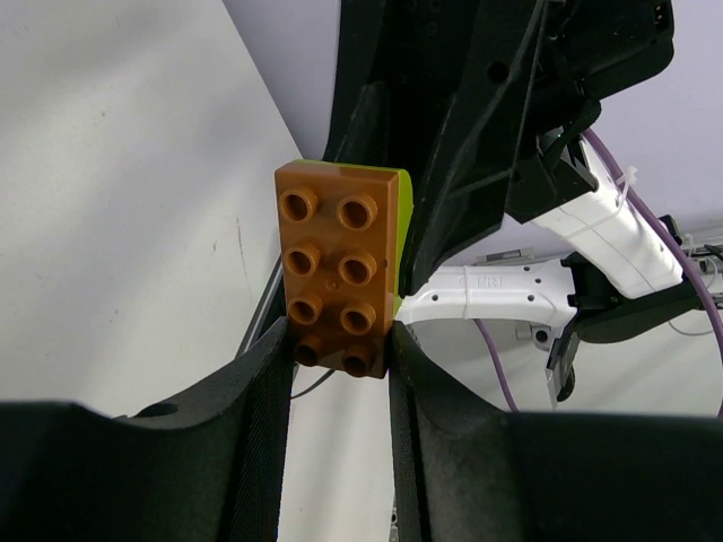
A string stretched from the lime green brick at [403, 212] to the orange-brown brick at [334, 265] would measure 2.5 centimetres.
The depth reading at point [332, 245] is 11.8 centimetres.
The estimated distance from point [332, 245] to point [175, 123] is 39.2 centimetres.
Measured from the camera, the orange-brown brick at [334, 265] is 12.1 centimetres away.
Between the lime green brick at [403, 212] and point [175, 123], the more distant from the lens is point [175, 123].
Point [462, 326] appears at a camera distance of 112.9 centimetres.
